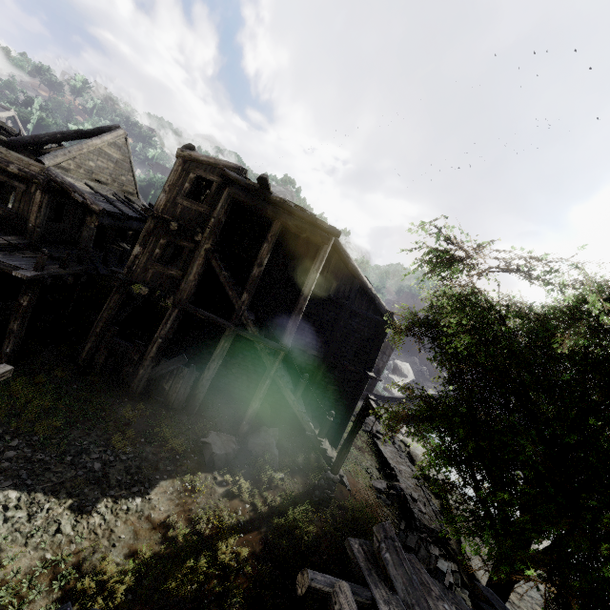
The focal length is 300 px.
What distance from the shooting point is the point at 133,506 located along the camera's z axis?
890cm

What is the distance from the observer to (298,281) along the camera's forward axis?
1513cm

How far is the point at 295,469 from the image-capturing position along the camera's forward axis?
1343 centimetres

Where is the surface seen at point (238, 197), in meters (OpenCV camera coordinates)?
(-2.63, -4.26, 12.11)

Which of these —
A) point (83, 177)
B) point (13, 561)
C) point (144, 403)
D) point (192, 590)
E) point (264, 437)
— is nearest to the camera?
point (13, 561)

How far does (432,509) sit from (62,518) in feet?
53.4

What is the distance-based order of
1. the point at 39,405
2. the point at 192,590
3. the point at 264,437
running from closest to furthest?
the point at 192,590, the point at 39,405, the point at 264,437

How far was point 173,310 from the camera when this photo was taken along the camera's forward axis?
12.3 m

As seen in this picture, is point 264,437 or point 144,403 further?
point 264,437

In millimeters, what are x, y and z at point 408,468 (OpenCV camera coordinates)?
(6405, 10124, 18891)

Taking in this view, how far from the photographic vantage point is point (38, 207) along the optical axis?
1216cm

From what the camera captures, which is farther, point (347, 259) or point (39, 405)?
point (347, 259)

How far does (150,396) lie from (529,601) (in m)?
18.2

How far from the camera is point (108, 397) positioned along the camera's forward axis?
11695 millimetres

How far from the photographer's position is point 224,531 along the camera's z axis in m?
9.42

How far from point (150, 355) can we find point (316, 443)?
8236mm

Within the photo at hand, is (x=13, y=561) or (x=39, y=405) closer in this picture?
(x=13, y=561)

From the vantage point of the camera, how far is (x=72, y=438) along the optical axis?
9734mm

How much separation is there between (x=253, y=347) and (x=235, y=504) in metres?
6.69

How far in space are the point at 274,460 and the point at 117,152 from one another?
17203 mm

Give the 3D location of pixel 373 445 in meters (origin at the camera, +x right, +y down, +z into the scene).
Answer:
(4.58, 9.45, 20.50)

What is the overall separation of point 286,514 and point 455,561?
911 centimetres

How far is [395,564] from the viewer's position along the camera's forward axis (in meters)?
4.95
